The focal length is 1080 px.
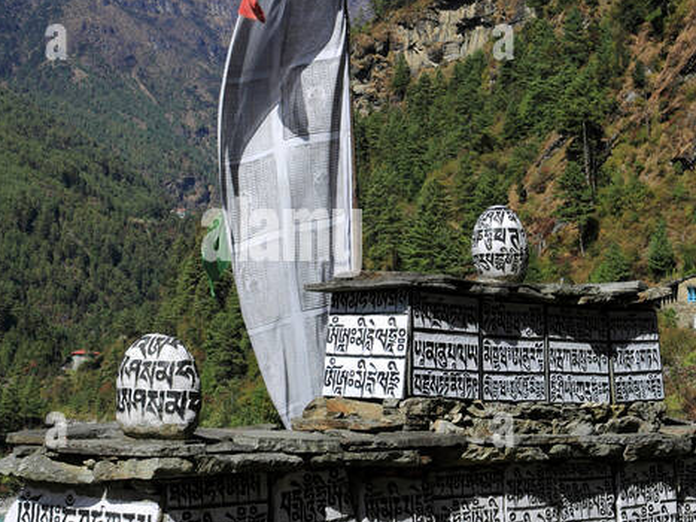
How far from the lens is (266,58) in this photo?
1187 centimetres

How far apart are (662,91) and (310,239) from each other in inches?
2064

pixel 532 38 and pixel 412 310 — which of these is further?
pixel 532 38

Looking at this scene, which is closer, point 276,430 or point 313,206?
point 276,430

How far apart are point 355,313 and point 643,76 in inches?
2323

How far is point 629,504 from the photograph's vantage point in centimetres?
822

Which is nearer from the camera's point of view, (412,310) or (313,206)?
(412,310)

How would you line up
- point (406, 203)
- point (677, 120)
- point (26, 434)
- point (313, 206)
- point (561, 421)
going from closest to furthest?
1. point (26, 434)
2. point (561, 421)
3. point (313, 206)
4. point (677, 120)
5. point (406, 203)

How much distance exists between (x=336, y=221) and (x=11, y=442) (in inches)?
237

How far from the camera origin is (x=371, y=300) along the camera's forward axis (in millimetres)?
7512

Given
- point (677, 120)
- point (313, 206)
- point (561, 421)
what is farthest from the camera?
point (677, 120)

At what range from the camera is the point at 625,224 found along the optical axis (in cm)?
5277

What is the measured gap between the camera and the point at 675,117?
58573 mm

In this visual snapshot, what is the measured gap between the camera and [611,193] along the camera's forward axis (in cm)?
5468

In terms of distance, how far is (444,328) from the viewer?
764cm

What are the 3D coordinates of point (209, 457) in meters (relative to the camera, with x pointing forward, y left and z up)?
(5.63, 0.74, -1.04)

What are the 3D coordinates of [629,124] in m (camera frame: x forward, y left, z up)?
(61.48, -15.61, 7.55)

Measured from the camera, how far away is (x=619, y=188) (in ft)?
180

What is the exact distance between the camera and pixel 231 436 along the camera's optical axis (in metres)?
6.93

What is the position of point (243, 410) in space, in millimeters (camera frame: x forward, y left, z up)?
(37803, 3719, -5318)

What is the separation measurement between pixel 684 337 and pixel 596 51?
4002 cm

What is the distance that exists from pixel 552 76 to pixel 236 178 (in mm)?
60762

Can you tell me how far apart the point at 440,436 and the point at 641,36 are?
213 ft
